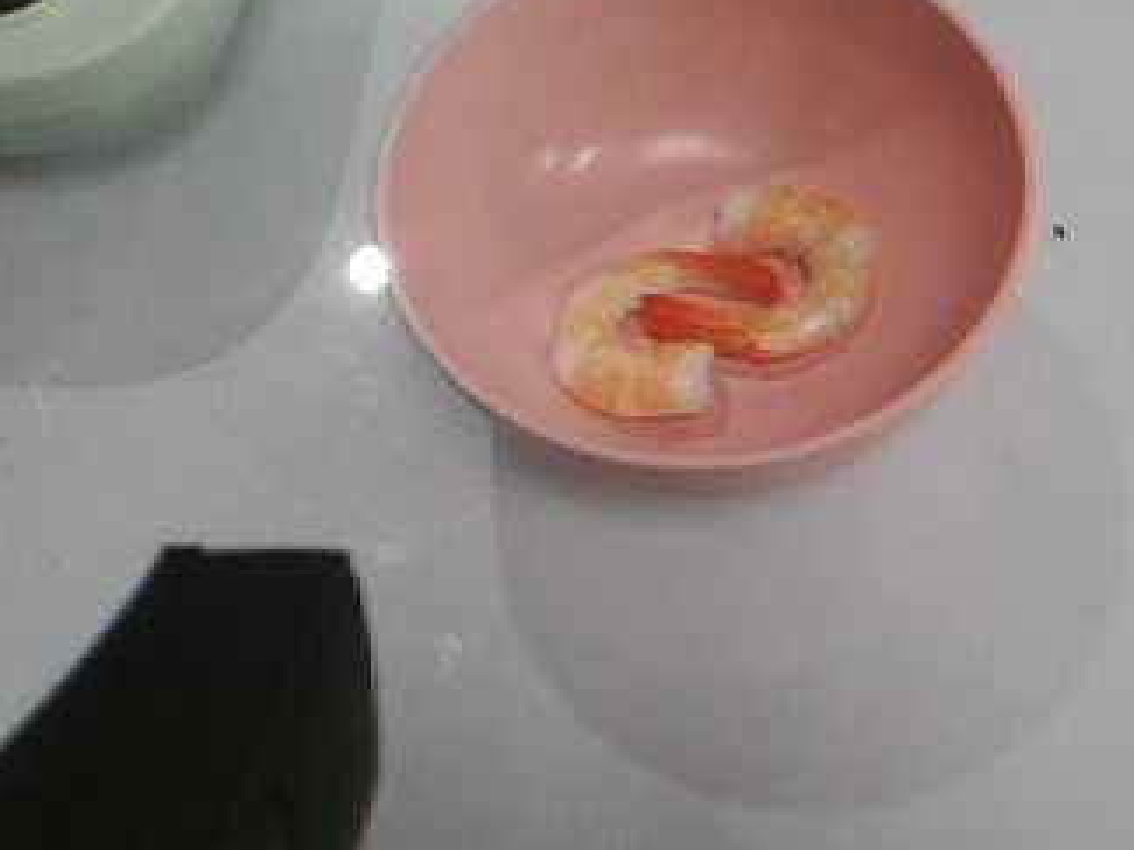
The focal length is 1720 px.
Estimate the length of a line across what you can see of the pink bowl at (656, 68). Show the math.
True size ≈ 13.4 cm
Edges: (376, 197), (1030, 197)
Apparent size = 1030 - 376 = 654 px
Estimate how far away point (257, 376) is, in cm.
39.8
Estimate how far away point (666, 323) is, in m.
0.383
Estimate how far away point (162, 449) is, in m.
0.388
